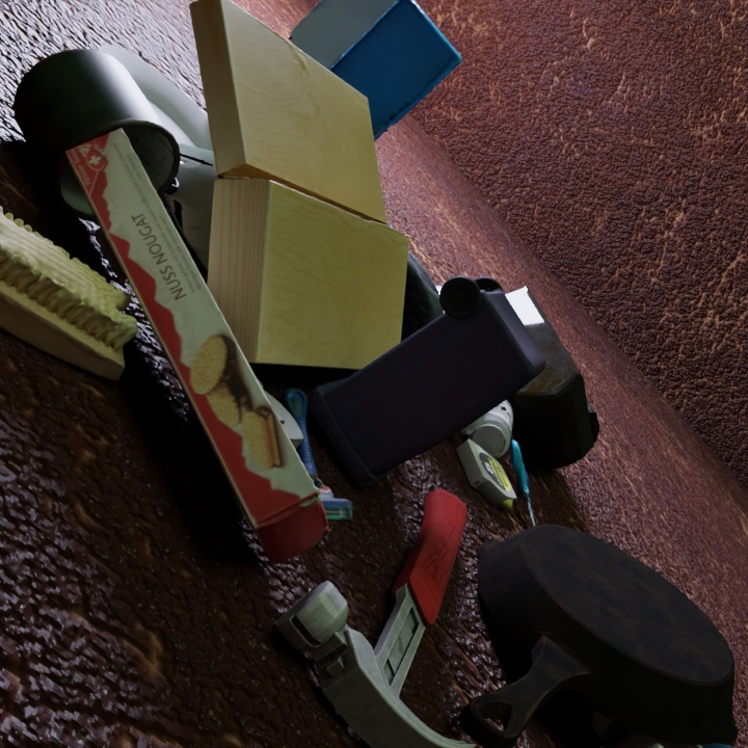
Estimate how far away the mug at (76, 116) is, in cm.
64.3
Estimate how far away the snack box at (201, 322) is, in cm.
55.4
